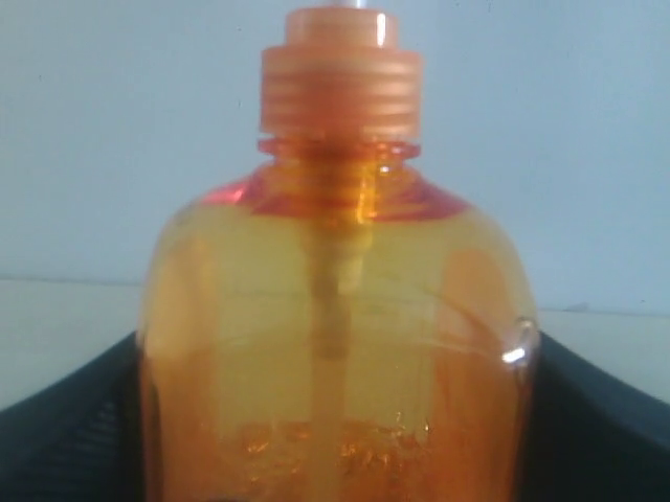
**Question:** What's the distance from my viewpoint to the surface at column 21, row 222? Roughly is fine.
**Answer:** 47 centimeters

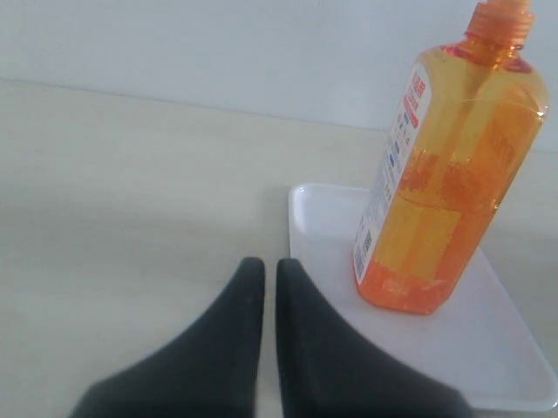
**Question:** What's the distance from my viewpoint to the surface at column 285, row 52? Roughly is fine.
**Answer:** 64 centimeters

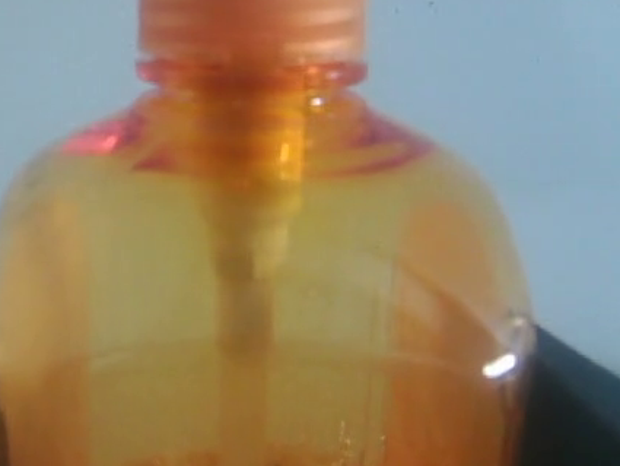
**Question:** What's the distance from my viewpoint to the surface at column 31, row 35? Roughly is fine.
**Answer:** 44 centimeters

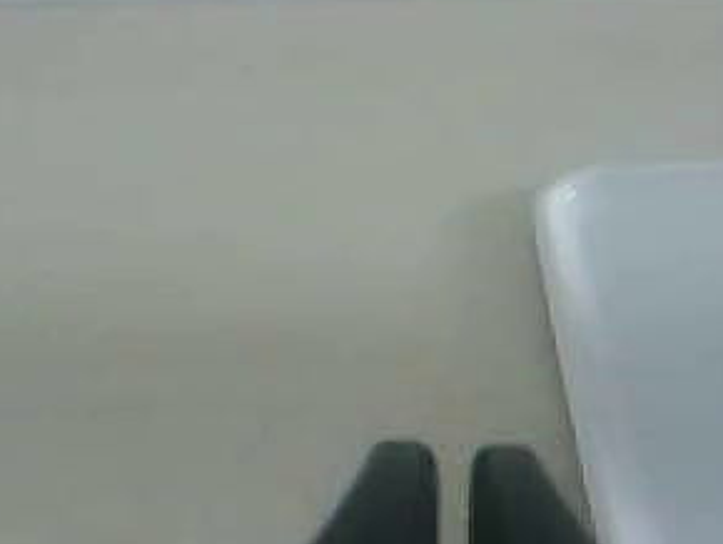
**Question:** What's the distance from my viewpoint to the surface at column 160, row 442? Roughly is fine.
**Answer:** 40 centimeters

